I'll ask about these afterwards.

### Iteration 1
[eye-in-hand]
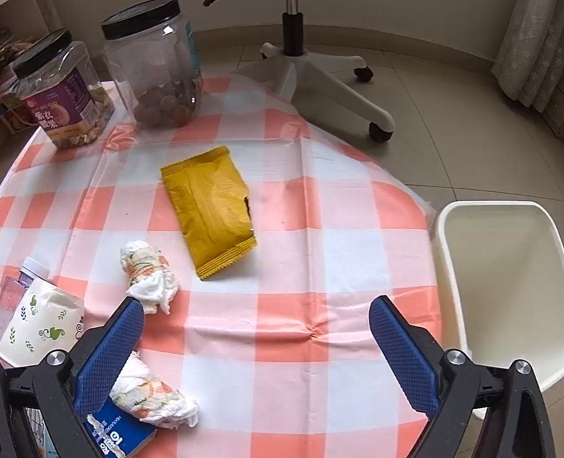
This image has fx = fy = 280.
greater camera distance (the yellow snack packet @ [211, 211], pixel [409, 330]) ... yellow snack packet @ [211, 211]

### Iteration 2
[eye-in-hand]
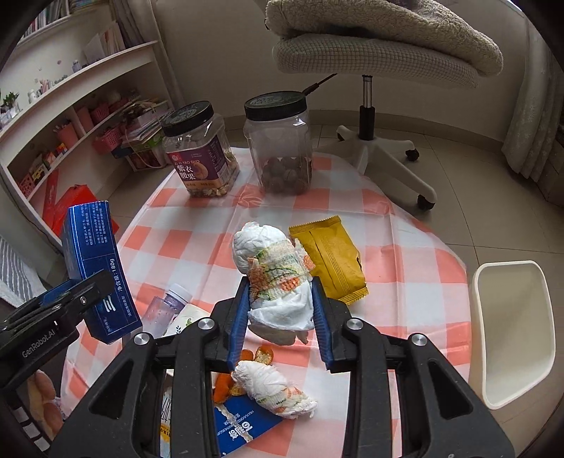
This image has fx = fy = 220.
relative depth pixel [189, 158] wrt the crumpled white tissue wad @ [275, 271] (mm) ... 221

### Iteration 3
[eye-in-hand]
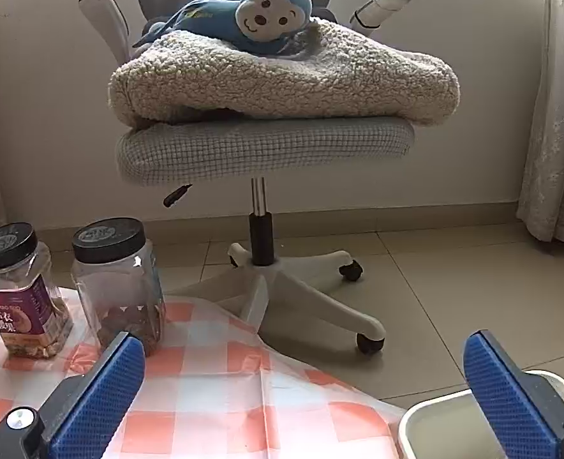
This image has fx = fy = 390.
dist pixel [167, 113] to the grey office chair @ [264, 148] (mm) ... 155
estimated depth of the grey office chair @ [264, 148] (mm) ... 508
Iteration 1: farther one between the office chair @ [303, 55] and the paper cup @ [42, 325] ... office chair
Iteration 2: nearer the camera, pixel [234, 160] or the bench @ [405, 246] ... bench @ [405, 246]
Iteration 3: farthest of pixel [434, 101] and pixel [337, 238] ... pixel [337, 238]
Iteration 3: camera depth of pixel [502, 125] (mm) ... 1277
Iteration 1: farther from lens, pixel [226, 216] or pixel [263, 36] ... pixel [263, 36]
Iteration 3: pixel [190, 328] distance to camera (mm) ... 520
